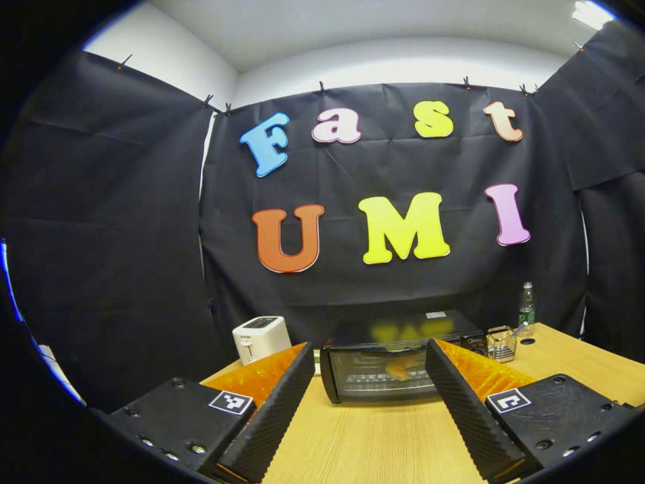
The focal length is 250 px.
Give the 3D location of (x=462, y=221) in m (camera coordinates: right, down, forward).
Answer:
(0.553, -0.094, 0.850)

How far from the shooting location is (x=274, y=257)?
1.009 metres

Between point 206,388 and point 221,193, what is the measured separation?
1.130 m

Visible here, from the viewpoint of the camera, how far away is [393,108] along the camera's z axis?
98.5 centimetres

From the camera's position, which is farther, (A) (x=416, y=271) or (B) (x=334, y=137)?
(B) (x=334, y=137)

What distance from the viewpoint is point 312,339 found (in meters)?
0.936

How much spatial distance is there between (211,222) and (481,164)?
1243 millimetres

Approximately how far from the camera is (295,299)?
975 mm

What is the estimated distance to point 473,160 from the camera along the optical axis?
0.854 m

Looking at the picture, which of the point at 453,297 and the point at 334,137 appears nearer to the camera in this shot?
the point at 453,297

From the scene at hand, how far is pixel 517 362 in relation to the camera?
0.408 meters

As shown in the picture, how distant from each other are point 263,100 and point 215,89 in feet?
1.529

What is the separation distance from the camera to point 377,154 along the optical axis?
3.198ft

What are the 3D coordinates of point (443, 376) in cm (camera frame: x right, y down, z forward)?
(6.1, 8.4, 10.1)

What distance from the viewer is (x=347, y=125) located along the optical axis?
1.017m

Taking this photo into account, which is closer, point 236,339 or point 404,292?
point 236,339

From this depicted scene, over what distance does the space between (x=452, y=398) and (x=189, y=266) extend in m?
1.080
